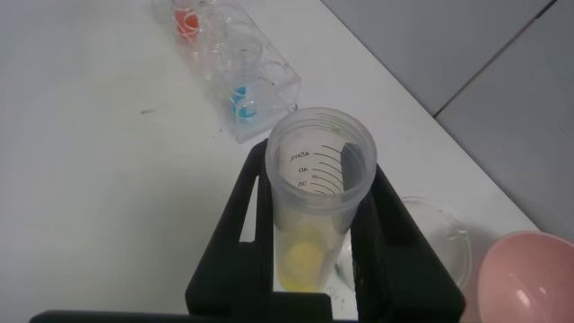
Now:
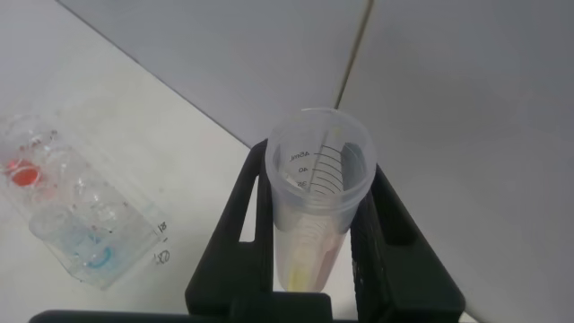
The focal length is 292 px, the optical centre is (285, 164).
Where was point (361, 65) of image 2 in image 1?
out of view
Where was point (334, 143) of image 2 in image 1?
moved
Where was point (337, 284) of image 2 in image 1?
[450, 204]
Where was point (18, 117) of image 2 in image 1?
out of view
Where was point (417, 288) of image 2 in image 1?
on the gripper
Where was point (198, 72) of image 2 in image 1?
out of view
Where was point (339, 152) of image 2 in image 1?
moved
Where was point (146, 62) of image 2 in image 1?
out of view
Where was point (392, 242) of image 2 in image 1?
on the gripper
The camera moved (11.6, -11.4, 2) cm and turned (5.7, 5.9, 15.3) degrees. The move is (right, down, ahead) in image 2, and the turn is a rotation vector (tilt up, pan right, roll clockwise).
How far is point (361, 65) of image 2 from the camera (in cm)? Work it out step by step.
Match in image 1: out of view, so can't triangulate
Depth ≈ 23.1 cm
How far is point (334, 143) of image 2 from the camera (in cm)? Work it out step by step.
Match in image 1: it moved, so can't triangulate
Depth ≈ 11.6 cm
